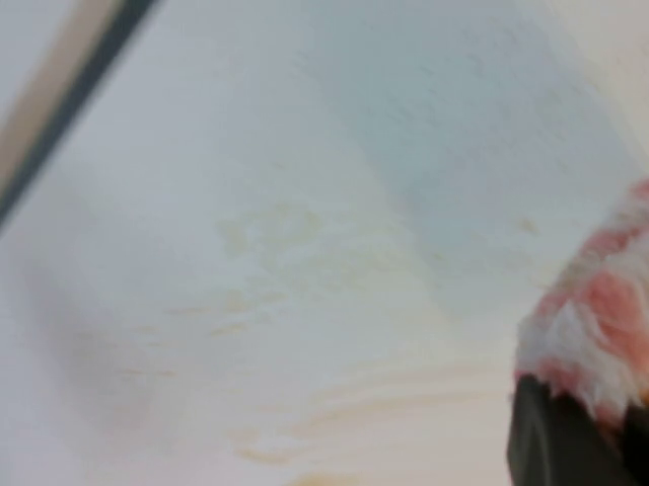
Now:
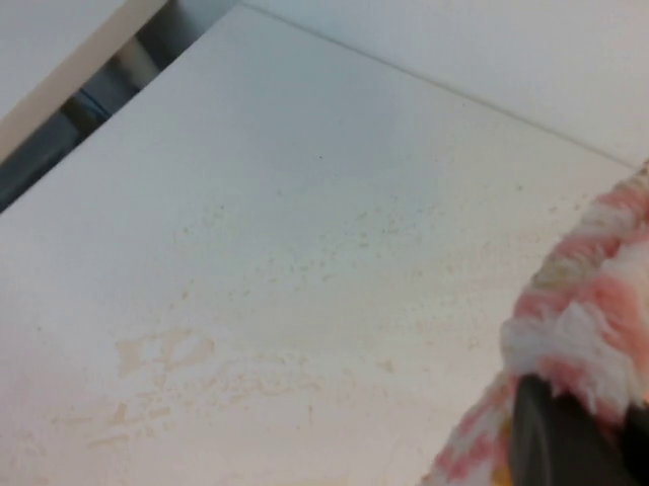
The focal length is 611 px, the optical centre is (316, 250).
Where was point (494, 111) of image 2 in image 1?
out of view
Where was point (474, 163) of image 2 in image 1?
out of view
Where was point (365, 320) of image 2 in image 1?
[493, 181]
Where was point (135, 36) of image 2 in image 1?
out of view
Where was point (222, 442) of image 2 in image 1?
[334, 325]
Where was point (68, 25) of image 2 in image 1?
out of view
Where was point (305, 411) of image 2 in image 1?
[424, 288]
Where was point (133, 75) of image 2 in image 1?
out of view
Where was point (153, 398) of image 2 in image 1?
[261, 282]
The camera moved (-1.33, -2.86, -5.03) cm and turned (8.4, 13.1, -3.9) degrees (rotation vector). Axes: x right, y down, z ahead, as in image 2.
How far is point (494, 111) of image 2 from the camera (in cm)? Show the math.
In image 1: out of view, so can't triangulate
Depth ≈ 44.1 cm
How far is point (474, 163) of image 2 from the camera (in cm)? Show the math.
In image 1: out of view, so can't triangulate
Depth ≈ 42.2 cm
